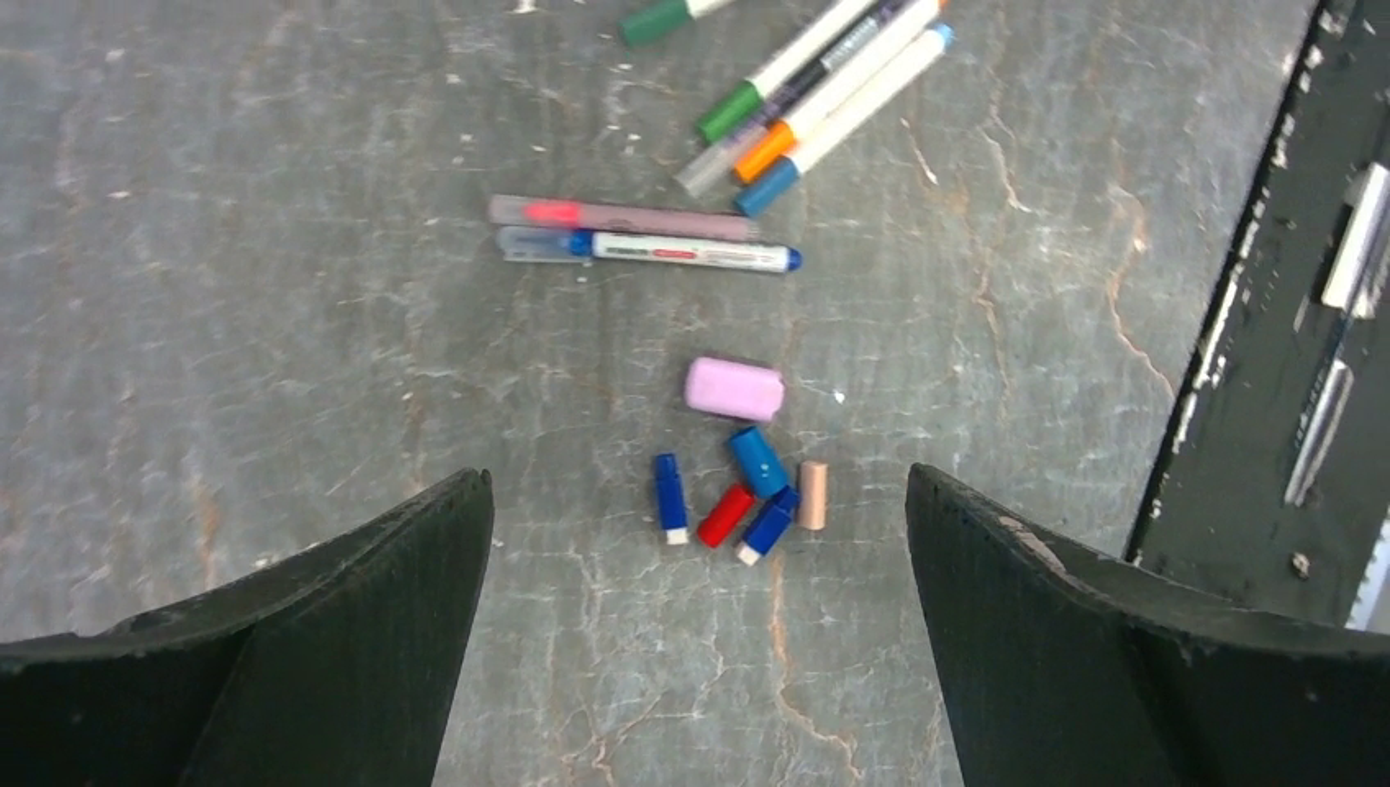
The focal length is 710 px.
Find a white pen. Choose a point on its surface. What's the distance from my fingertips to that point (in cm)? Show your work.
Where the fingertips would meet: at (696, 484), depth ≈ 14.9 cm
White pen: at (533, 245), depth ≈ 31.5 cm
Forward = object depth − fingertip depth = 31.5 − 14.9 = 16.6 cm
Right of the fingertips ≈ -7.5 cm
Down from the fingertips ≈ -8.5 cm
Straight-line distance = √(forward² + right² + down²) = √(16.6² + (-7.5)² + (-8.5)²) = 20.1 cm
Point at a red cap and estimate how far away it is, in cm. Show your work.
Position in the image: (736, 500)
Edges: (703, 542), (747, 489)
Span in pixels = √((747 − 703)² + (542 − 489)²) = 69 px
Real span ≈ 3.2 cm
Depth = focal length × real span ÷ span in pixels = 710 × 3.2 ÷ 69 = 32.9 cm
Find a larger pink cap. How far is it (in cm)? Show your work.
Position in the image: (731, 389)
Edges: (688, 381), (783, 399)
Span in pixels = √((783 − 688)² + (399 − 381)²) = 97 px
Real span ≈ 4.3 cm
Depth = focal length × real span ÷ span in pixels = 710 × 4.3 ÷ 97 = 31.5 cm
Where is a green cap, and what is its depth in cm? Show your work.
Position in the image: (740, 102)
Edges: (703, 135), (755, 90)
Span in pixels = √((755 − 703)² + (135 − 90)²) = 69 px
Real span ≈ 3.0 cm
Depth = focal length × real span ÷ span in pixels = 710 × 3.0 ÷ 69 = 30.9 cm
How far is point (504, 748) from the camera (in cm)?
34.0
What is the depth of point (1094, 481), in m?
0.344
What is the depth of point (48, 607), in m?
0.323
